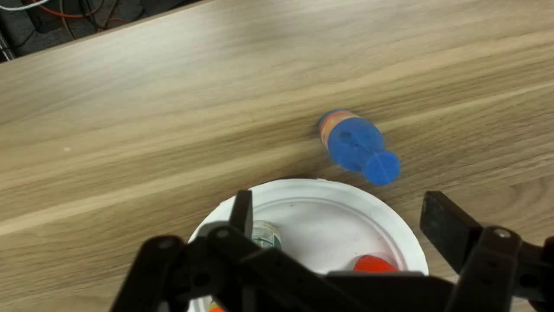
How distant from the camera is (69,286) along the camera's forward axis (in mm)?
293

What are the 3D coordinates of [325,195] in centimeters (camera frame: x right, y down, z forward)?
(3.7, 2.9, 25.1)

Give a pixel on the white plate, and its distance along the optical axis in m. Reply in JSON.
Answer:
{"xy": [325, 225], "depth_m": 0.278}

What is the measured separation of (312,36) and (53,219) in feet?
0.873

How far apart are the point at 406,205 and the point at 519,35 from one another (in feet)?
0.507

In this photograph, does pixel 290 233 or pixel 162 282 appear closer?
pixel 162 282

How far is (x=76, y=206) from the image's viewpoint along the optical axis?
0.272m

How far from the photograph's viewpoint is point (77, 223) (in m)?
0.276

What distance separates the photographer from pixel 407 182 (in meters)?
0.269

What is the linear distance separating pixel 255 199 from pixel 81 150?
14.8cm

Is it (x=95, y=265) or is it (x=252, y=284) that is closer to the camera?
(x=252, y=284)

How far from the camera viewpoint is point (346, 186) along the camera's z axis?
248 millimetres

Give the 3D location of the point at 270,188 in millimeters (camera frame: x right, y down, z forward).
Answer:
(-6, 24, 248)

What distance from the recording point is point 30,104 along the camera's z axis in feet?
0.815

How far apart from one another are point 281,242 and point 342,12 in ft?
0.637

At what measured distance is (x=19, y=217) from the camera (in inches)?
10.78

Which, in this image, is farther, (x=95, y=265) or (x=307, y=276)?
(x=95, y=265)

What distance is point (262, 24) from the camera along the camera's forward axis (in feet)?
0.768
